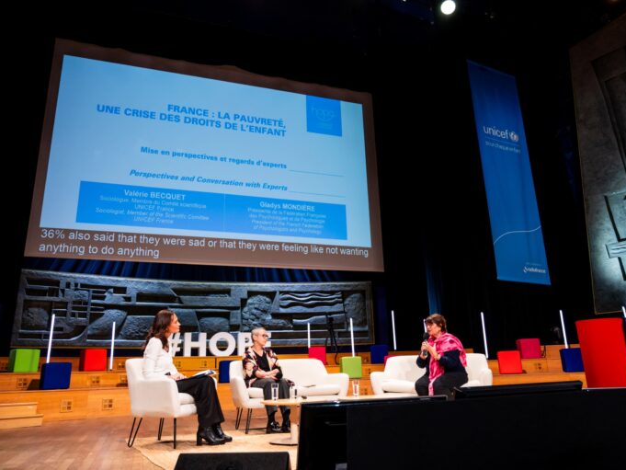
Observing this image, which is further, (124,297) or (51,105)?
(124,297)

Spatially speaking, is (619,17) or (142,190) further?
(619,17)

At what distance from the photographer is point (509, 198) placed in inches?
263

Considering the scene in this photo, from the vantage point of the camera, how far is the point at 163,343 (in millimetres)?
3582

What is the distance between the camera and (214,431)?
3433mm

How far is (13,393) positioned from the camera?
456 cm

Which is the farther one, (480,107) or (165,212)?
(480,107)

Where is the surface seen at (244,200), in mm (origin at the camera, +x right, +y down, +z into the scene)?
(-807, -403, 5677)

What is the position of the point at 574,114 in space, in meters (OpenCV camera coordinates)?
(4.02, -1.85, 7.40)

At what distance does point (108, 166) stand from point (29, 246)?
45.4 inches

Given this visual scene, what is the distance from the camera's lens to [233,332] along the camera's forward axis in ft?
22.2

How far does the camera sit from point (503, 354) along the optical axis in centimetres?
572

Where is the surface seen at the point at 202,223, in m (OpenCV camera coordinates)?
(-1.26, -0.14, 5.48)

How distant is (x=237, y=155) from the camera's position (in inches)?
230

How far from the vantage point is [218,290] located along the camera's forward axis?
6.89 metres

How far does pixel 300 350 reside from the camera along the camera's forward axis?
23.4ft

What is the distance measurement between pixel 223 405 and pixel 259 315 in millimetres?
1674

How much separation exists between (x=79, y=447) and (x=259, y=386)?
59.1 inches

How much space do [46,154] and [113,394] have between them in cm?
267

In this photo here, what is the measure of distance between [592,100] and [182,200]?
606 centimetres

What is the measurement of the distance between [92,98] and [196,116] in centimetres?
117
